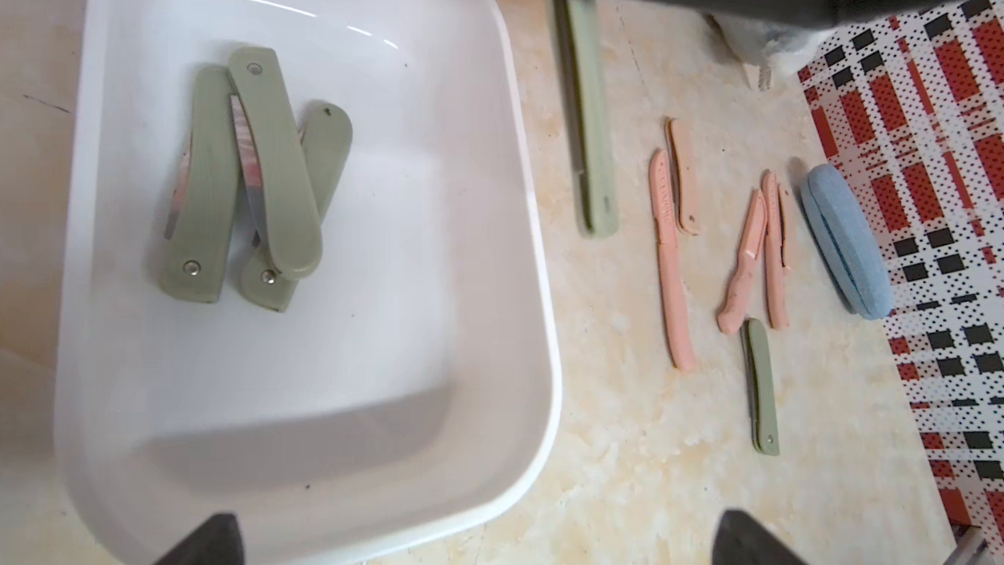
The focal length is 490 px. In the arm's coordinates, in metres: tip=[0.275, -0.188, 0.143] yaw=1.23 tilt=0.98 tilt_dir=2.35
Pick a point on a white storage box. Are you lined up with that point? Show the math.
White storage box: pixel (375, 543)
Spot straight below the gripper: (300, 502)
Gap right in the image ≈ 0.010 m
Gap up in the image ≈ -0.008 m
Image right, in the arm's axes = (cos(yaw), sin(yaw)) = (cos(1.23), sin(1.23)) = (0.334, 0.942)
Image up, in the arm's axes = (-sin(yaw), cos(yaw)) = (-0.942, 0.334)
Move = gap right * image right + gap up * image up = 0.010 * (0.334, 0.942) + (-0.008) * (-0.942, 0.334) = (0.011, 0.007) m
New position = tip + move = (0.275, -0.188) + (0.011, 0.007) = (0.286, -0.181) m
Distance to move = sqrt(0.011^2 + 0.007^2) = 0.013 m
Lined up (within 0.02 m)? 0.013 < 0.02, so yes
